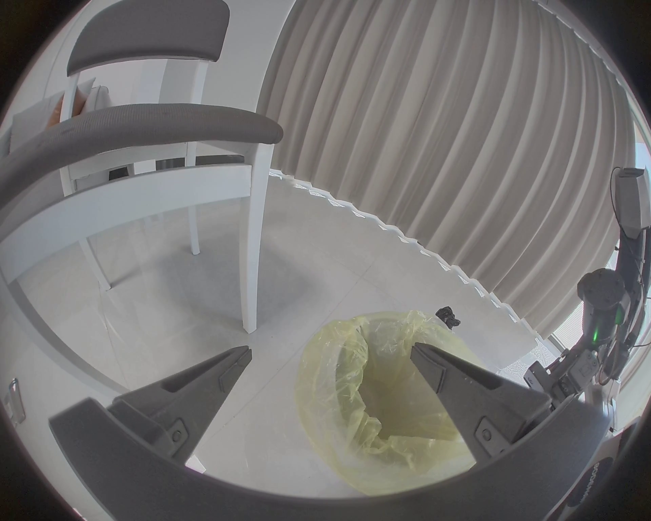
> Check the photo: how much farther is pixel x=367, y=230 than pixel x=173, y=182?
Something like 105.2cm.
> What's the spatial distance between pixel x=471, y=282 and pixel x=277, y=135?
Around 150.8cm, point to point.
> Compute the depth of pixel x=413, y=187 in camera coordinates.
Estimated at 112.7cm.
> Tell me the distance from the viewpoint to pixel x=277, y=135.
The depth is 16.7cm.
> Find the depth of pixel x=471, y=282.
About 108.8cm from the camera.
> the depth at pixel x=480, y=340?
Depth: 63.8cm.
> depth from camera for pixel x=358, y=229
It's about 114.6cm away.
> Say how far pixel x=413, y=187 is from pixel x=173, y=182.
134.7cm or so.
